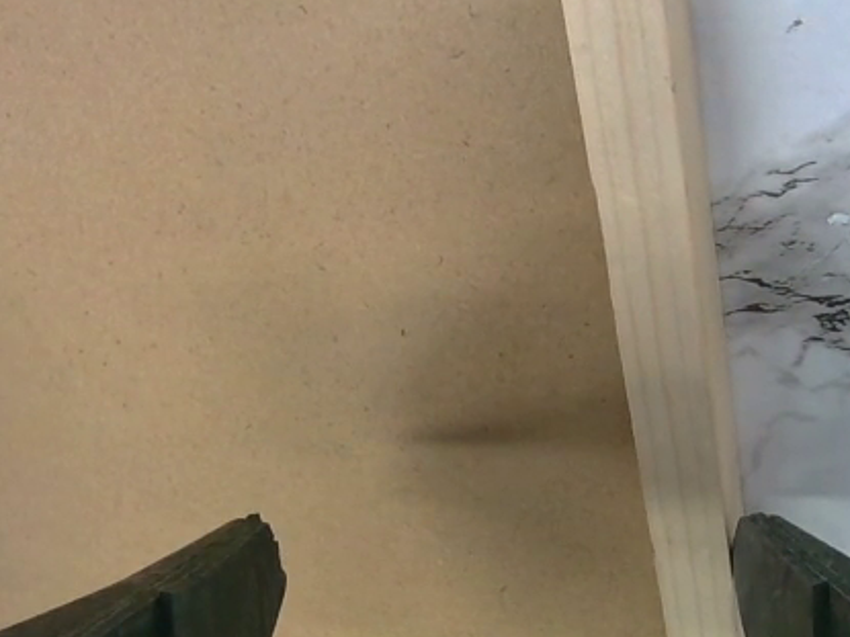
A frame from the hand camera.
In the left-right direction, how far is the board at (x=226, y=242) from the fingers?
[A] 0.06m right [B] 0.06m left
B
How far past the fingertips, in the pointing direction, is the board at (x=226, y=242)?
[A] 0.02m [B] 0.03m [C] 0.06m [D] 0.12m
C
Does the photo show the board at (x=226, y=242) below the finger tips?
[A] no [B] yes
A
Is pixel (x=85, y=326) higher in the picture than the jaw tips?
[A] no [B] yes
B
